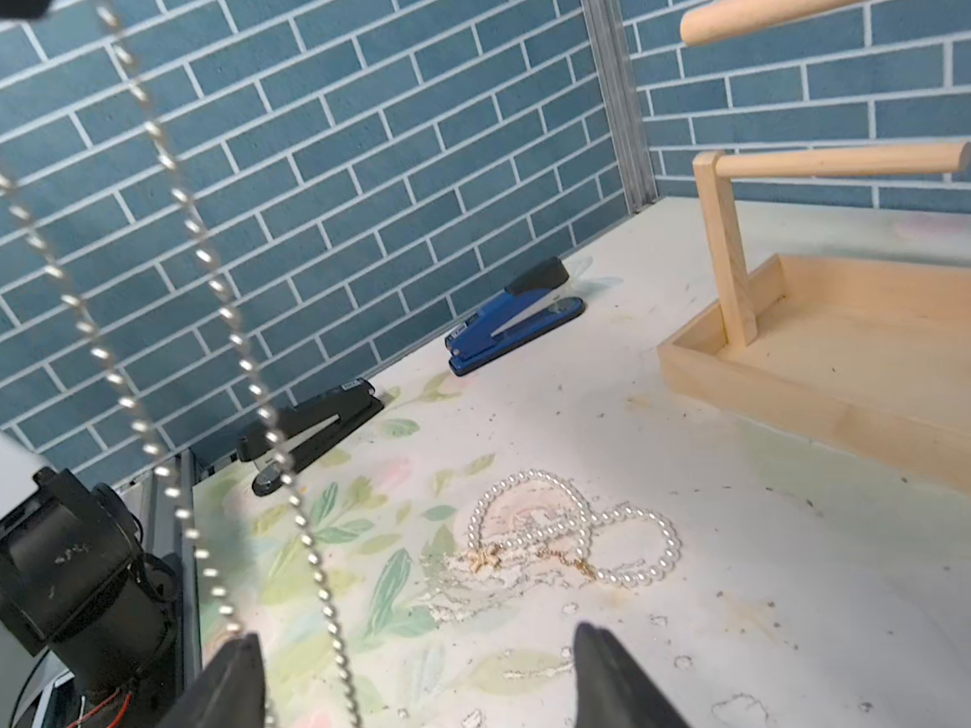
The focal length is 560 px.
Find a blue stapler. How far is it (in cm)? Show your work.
Position in the image: (526, 309)
Endpoints: (449, 348), (560, 287)
Span in the image = √((560 - 449)² + (348 - 287)²) = 127 px
Physical span ≈ 13.4 cm
Depth = focal length × physical span / span in the image = 560 × 13.4 / 127 = 59.1 cm
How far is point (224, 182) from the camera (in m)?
0.657
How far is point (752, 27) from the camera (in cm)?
28.6
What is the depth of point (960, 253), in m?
0.453
